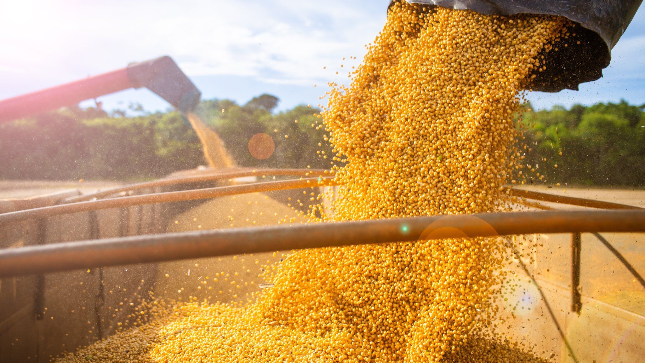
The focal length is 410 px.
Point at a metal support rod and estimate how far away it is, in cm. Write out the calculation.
Location: (197, 180)
Edge pixels: (65, 199), (327, 170)
Size in the image = √((327 - 65)² + (199 - 170)²) = 264 px
Actual size ≈ 125.0 cm
Depth = focal length × actual size / size in the image = 410 × 125.0 / 264 = 194.1 cm
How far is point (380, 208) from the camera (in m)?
1.38
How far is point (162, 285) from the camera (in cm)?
186.2
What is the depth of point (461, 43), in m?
1.36
